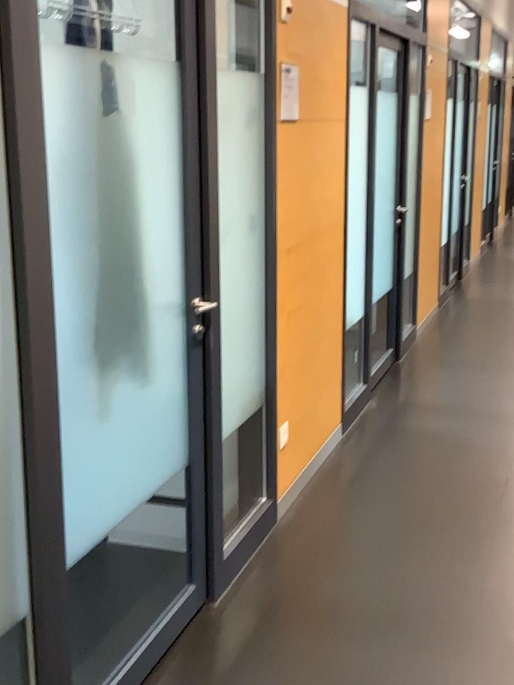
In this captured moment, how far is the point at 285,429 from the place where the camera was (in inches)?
152

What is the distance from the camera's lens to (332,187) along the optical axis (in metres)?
4.00

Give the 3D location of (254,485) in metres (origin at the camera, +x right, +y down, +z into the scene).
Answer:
(-0.01, 0.56, 3.64)

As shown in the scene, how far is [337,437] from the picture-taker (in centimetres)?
443

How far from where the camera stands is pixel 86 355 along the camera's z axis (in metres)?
2.29

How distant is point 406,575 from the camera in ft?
10.7

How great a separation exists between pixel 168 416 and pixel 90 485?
0.50m

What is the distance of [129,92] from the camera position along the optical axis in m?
2.51

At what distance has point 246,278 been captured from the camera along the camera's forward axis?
3308 mm

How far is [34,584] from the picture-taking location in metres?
2.07

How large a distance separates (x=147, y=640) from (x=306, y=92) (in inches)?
85.9

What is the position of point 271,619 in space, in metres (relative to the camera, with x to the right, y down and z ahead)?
(0.05, 0.89, 3.01)

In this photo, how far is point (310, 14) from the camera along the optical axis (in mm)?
3661

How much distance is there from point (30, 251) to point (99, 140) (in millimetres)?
545

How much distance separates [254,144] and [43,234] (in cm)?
150

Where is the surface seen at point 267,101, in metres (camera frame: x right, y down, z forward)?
(0.04, -0.89, 3.34)
